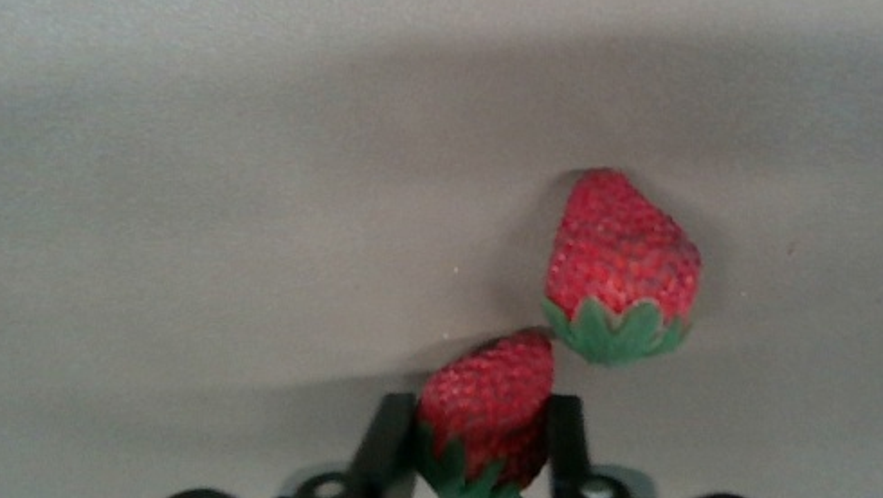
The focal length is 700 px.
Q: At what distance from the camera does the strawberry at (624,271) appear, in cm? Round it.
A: 13 cm
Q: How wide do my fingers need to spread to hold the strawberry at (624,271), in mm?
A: 29 mm
